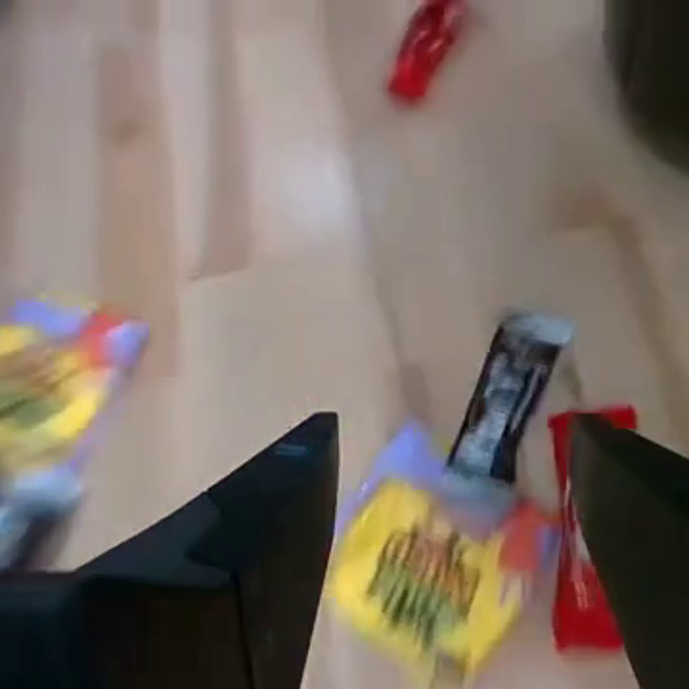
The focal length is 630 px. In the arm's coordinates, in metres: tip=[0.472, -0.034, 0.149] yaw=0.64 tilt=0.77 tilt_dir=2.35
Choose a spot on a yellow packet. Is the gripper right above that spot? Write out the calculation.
Yellow packet: pixel (410, 563)
Going straight down, the gripper lands at: (490, 534)
Gap right in the image ≈ -0.032 m
Gap up in the image ≈ -0.010 m
Image right, in the arm's axes = (cos(yaw), sin(yaw)) = (cos(0.64), sin(0.64)) = (0.802, 0.597)
Image up, in the arm's axes = (-sin(yaw), cos(yaw)) = (-0.597, 0.802)
Move = gap right · image right + gap up · image up = -0.032 · (0.802, 0.597) + (-0.010) · (-0.597, 0.802) = (-0.020, -0.027) m
Goal = tip + move = (0.472, -0.034) + (-0.020, -0.027) = (0.452, -0.061) m
Length of the move = √((-0.020)² + (-0.027)²) = 0.034 m
Lined up (within 0.02 m)? 0.034 ≥ 0.02, so no
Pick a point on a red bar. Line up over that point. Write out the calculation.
Red bar: pixel (580, 603)
Going straight down, the gripper lands at: (490, 534)
Gap right in the image ≈ 0.031 m
Gap up in the image ≈ -0.025 m
Image right, in the arm's axes = (cos(yaw), sin(yaw)) = (cos(0.64), sin(0.64)) = (0.802, 0.597)
Image up, in the arm's axes = (-sin(yaw), cos(yaw)) = (-0.597, 0.802)
Move = gap right · image right + gap up · image up = 0.031 · (0.802, 0.597) + (-0.025) · (-0.597, 0.802) = (0.040, -0.002) m
Goal = tip + move = (0.472, -0.034) + (0.040, -0.002) = (0.512, -0.036) m
Length of the move = √(0.040² + (-0.002)²) = 0.040 m
Lined up already (within 0.02 m)? 0.040 ≥ 0.02, so no
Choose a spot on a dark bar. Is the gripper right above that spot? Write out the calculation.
Dark bar: pixel (504, 389)
Going straight down, the gripper lands at: (490, 534)
Gap right in the image ≈ 0.008 m
Gap up in the image ≈ 0.058 m
Image right, in the arm's axes = (cos(yaw), sin(yaw)) = (cos(0.64), sin(0.64)) = (0.802, 0.597)
Image up, in the arm's axes = (-sin(yaw), cos(yaw)) = (-0.597, 0.802)
Move = gap right · image right + gap up · image up = 0.008 · (0.802, 0.597) + 0.058 · (-0.597, 0.802) = (-0.028, 0.051) m
Goal = tip + move = (0.472, -0.034) + (-0.028, 0.051) = (0.444, 0.017) m
Length of the move = √((-0.028)² + 0.051²) = 0.058 m
Lined up (within 0.02 m)? 0.058 ≥ 0.02, so no
